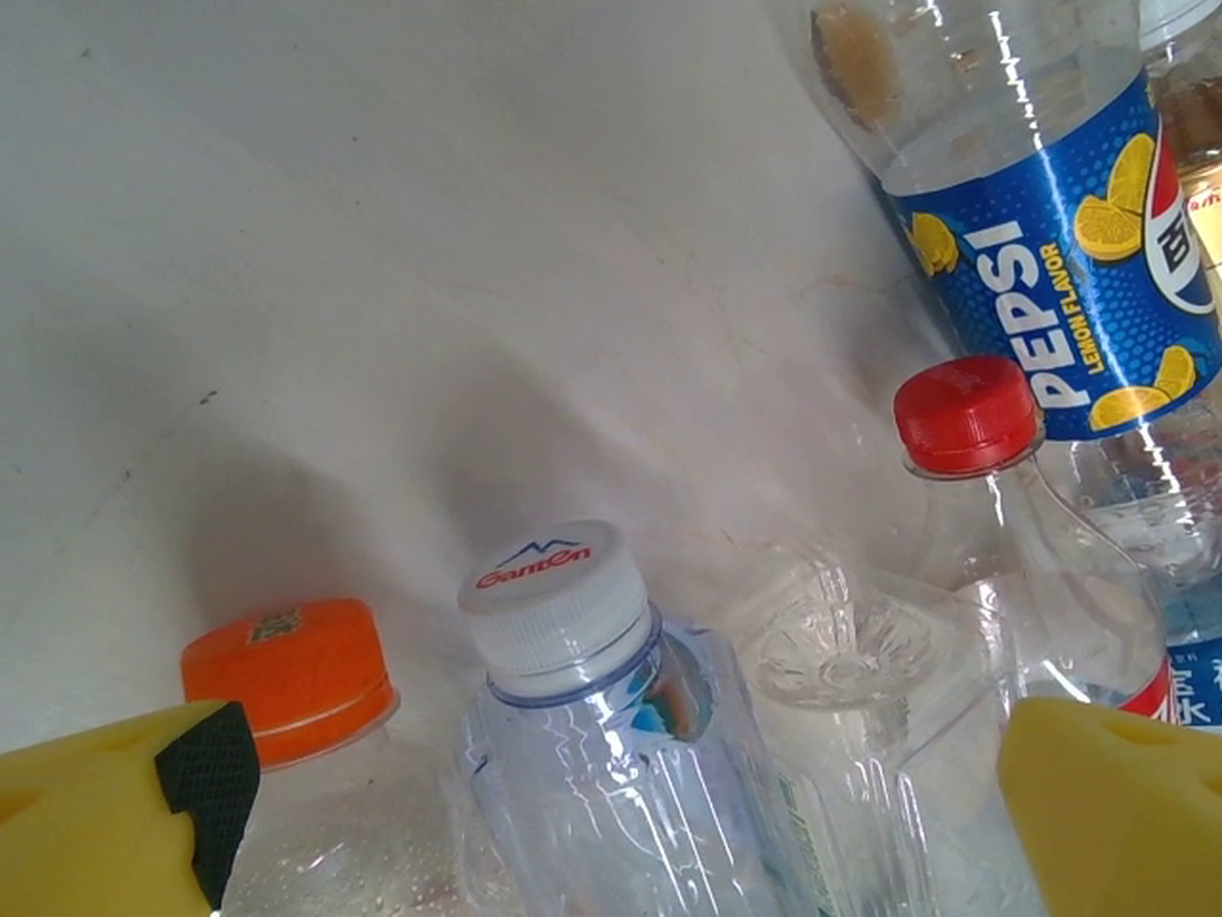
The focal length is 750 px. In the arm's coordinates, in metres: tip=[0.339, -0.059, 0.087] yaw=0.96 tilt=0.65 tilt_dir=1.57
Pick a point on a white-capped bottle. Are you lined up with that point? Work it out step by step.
White-capped bottle: pixel (573, 726)
Going straight down, the gripper lands at: (520, 659)
Gap right in the image ≈ 0.008 m
Gap up in the image ≈ -0.011 m
Image right, in the arm's axes = (cos(yaw), sin(yaw)) = (cos(0.96), sin(0.96)) = (0.574, 0.819)
Image up, in the arm's axes = (-sin(yaw), cos(yaw)) = (-0.819, 0.574)
Move = gap right × image right + gap up × image up = 0.008 × (0.574, 0.819) + (-0.011) × (-0.819, 0.574) = (0.014, 0.000) m
Goal = tip + move = (0.339, -0.059) + (0.014, 0.000) = (0.353, -0.059) m
Length of the move = √(0.014² + 0.000²) = 0.014 m
Lined up (within 0.02 m)? 0.014 < 0.02, so yes
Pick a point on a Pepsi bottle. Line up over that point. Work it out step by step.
Pepsi bottle: pixel (1032, 249)
Going straight down, the gripper lands at: (520, 659)
Gap right in the image ≈ 0.114 m
Gap up in the image ≈ 0.073 m
Image right, in the arm's axes = (cos(yaw), sin(yaw)) = (cos(0.96), sin(0.96)) = (0.574, 0.819)
Image up, in the arm's axes = (-sin(yaw), cos(yaw)) = (-0.819, 0.574)
Move = gap right × image right + gap up × image up = 0.114 × (0.574, 0.819) + 0.073 × (-0.819, 0.574) = (0.006, 0.135) m
Goal = tip + move = (0.339, -0.059) + (0.006, 0.135) = (0.345, 0.076) m
Length of the move = √(0.006² + 0.135²) = 0.135 m
Lined up before the move (within 0.02 m)? 0.135 ≥ 0.02, so no
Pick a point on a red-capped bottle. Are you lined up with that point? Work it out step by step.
Red-capped bottle: pixel (976, 417)
Going straight down, the gripper lands at: (520, 659)
Gap right in the image ≈ 0.112 m
Gap up in the image ≈ 0.036 m
Image right, in the arm's axes = (cos(yaw), sin(yaw)) = (cos(0.96), sin(0.96)) = (0.574, 0.819)
Image up, in the arm's axes = (-sin(yaw), cos(yaw)) = (-0.819, 0.574)
Move = gap right × image right + gap up × image up = 0.112 × (0.574, 0.819) + 0.036 × (-0.819, 0.574) = (0.035, 0.112) m
Goal = tip + move = (0.339, -0.059) + (0.035, 0.112) = (0.374, 0.053) m
Length of the move = √(0.035² + 0.112²) = 0.117 m
Lined up (within 0.02 m)? 0.117 ≥ 0.02, so no
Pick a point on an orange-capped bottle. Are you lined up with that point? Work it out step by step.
Orange-capped bottle: pixel (287, 679)
Going straight down, the gripper lands at: (520, 659)
Gap right in the image ≈ -0.032 m
Gap up in the image ≈ -0.001 m
Image right, in the arm's axes = (cos(yaw), sin(yaw)) = (cos(0.96), sin(0.96)) = (0.574, 0.819)
Image up, in the arm's axes = (-sin(yaw), cos(yaw)) = (-0.819, 0.574)
Move = gap right × image right + gap up × image up = -0.032 × (0.574, 0.819) + (-0.001) × (-0.819, 0.574) = (-0.018, -0.027) m
Goal = tip + move = (0.339, -0.059) + (-0.018, -0.027) = (0.321, -0.086) m
Length of the move = √((-0.018)² + (-0.027)²) = 0.032 m
Lined up (within 0.02 m)? 0.032 ≥ 0.02, so no
